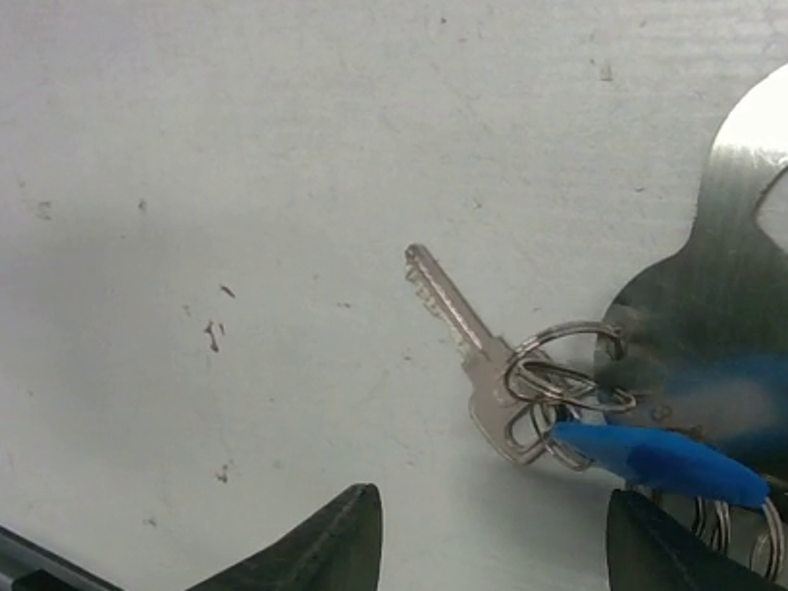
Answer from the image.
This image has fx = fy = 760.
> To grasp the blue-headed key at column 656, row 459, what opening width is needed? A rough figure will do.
10 millimeters
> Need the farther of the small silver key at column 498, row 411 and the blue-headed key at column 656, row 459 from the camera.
The small silver key
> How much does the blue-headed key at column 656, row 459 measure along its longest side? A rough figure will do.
42 millimeters
